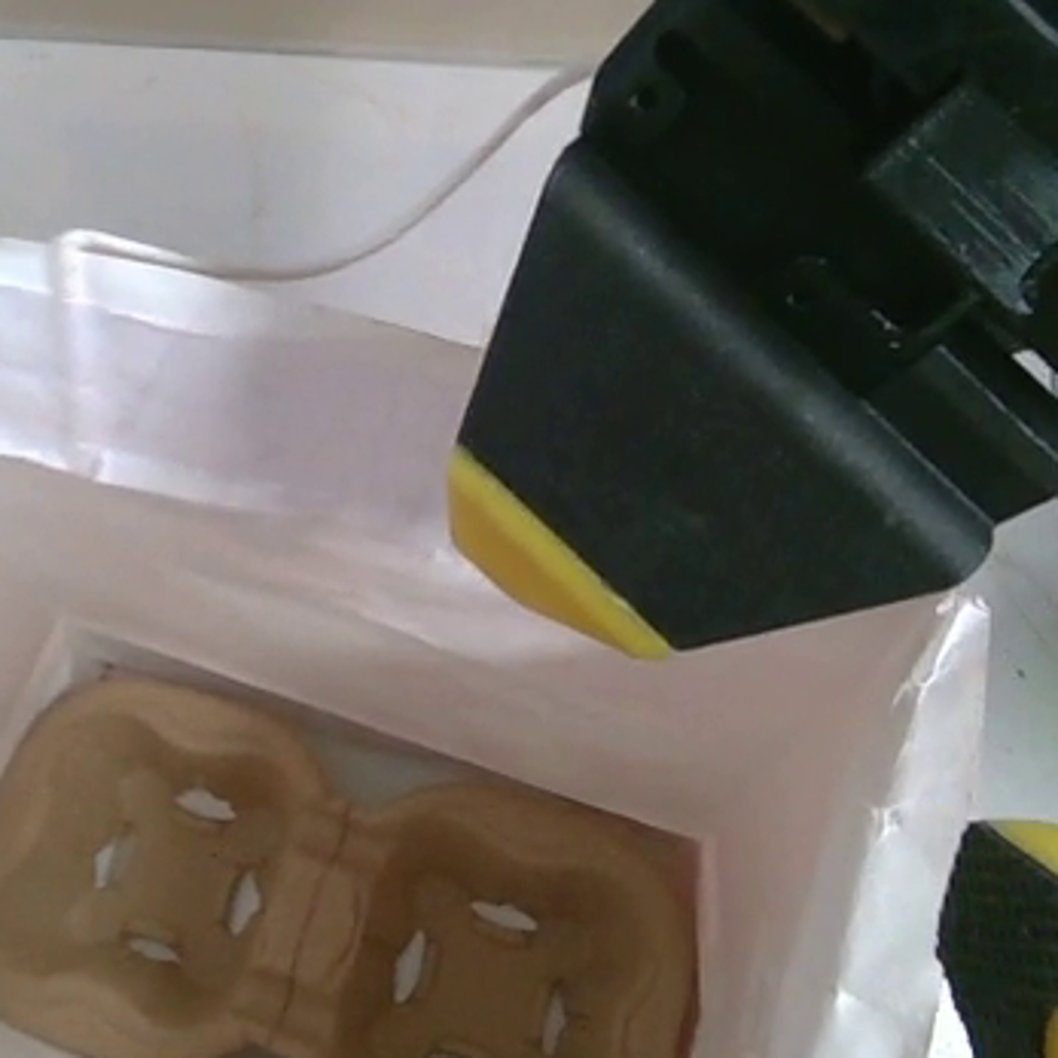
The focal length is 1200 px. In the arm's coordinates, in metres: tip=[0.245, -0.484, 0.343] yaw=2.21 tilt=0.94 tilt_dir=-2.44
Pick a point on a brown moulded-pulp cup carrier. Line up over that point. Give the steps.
Brown moulded-pulp cup carrier: pixel (315, 925)
Going straight down, the gripper lands at: (481, 1017)
Gap right in the picture ≈ -0.050 m
Gap up in the picture ≈ 0.026 m
Picture right, in the arm's axes = (cos(yaw), sin(yaw)) = (cos(2.21), sin(2.21)) = (-0.597, 0.803)
Picture up, in the arm's axes = (-sin(yaw), cos(yaw)) = (-0.803, -0.597)
Move = gap right × picture right + gap up × picture up = -0.050 × (-0.597, 0.803) + 0.026 × (-0.803, -0.597) = (0.009, -0.056) m
Target = tip + move = (0.245, -0.484) + (0.009, -0.056) = (0.254, -0.540) m
Distance to move = √(0.009² + (-0.056)²) = 0.057 m
Lined up before moving (within 0.02 m)? 0.057 ≥ 0.02, so no
